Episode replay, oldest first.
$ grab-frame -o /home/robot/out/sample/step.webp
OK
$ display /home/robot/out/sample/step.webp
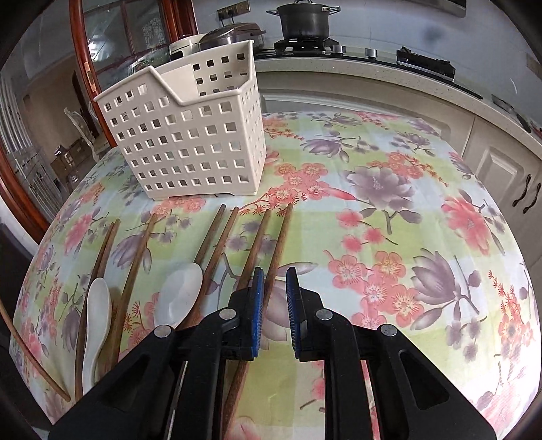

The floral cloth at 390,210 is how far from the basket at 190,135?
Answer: Approximately 197 mm
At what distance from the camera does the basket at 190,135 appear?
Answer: Approximately 161 mm
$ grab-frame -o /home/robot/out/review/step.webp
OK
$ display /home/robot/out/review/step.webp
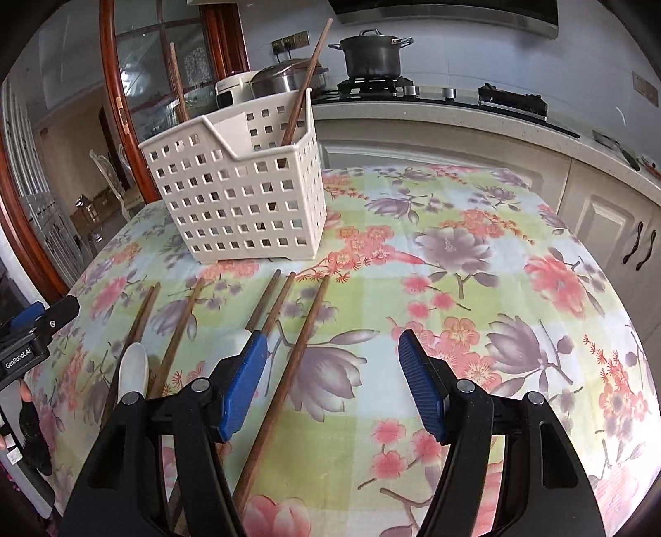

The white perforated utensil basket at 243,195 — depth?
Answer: Approximately 194 mm
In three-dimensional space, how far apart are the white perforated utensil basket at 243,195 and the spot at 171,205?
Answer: Approximately 85 mm
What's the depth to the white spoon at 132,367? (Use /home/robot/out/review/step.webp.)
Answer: Approximately 147 mm
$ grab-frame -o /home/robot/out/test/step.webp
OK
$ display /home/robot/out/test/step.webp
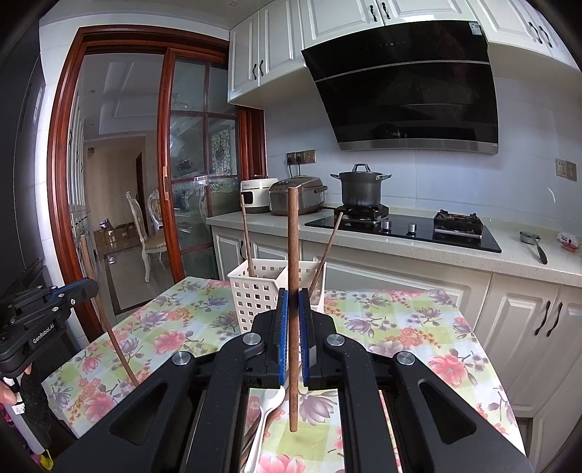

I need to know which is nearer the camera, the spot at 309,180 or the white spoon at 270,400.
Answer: The white spoon at 270,400
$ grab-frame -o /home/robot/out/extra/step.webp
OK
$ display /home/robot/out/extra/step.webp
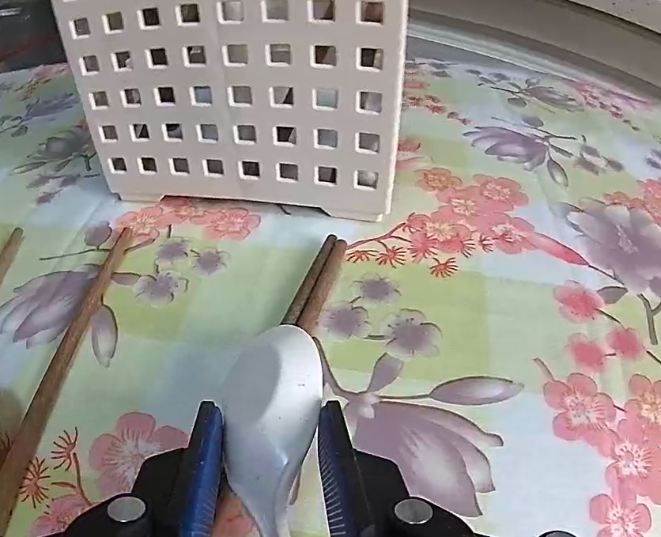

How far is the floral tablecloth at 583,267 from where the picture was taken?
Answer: Approximately 205 mm
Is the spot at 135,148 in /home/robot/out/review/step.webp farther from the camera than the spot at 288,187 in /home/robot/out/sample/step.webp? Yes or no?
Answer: Yes
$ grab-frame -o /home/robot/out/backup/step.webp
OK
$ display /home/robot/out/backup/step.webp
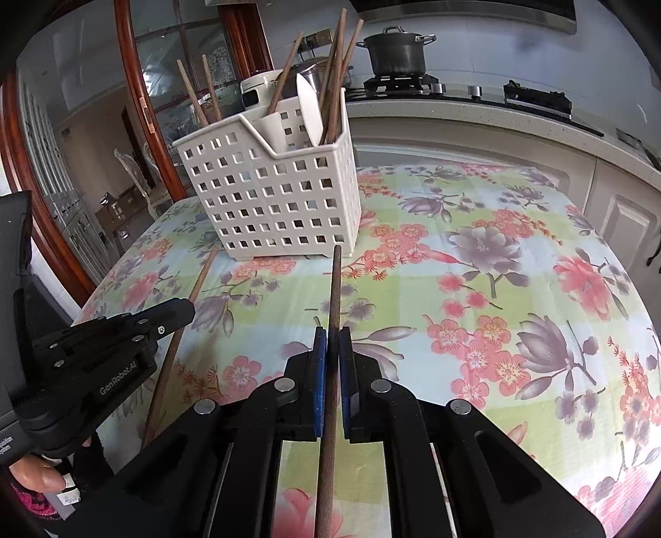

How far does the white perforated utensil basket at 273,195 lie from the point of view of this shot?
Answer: Approximately 207 mm
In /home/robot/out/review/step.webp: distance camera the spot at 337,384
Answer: Approximately 148 mm
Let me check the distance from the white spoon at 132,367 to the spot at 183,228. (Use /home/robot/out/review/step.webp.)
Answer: Approximately 144 mm
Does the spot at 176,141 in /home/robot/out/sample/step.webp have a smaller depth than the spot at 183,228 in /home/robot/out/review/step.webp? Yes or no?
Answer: Yes
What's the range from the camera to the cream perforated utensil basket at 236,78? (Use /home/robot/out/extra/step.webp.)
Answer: Approximately 180 mm
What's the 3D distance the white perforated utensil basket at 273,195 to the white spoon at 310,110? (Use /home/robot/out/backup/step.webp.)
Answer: Approximately 82 mm
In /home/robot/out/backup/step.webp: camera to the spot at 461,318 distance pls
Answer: Approximately 168 mm
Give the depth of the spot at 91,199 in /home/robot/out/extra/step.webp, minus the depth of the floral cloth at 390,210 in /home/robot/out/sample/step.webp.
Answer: 60 mm
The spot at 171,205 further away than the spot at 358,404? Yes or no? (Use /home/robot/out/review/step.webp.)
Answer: Yes
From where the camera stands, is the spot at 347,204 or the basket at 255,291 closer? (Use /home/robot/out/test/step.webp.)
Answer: The basket at 255,291
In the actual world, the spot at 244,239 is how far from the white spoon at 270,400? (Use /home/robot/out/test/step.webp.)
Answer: Approximately 1029 mm
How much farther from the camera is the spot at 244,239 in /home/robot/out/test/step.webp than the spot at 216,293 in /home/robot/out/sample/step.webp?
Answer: 1073 mm
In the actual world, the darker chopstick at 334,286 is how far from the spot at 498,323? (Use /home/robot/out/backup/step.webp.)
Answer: Approximately 125 mm
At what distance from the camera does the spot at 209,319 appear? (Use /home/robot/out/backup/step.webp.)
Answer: Approximately 217 mm
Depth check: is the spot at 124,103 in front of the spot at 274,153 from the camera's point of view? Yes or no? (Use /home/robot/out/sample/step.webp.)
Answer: Yes
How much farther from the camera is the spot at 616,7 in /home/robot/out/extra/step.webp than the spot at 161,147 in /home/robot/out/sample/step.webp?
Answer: 248 mm
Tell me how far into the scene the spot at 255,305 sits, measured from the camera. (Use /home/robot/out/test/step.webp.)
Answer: Approximately 355 mm
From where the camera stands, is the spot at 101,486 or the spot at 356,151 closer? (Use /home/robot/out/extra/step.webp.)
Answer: The spot at 101,486
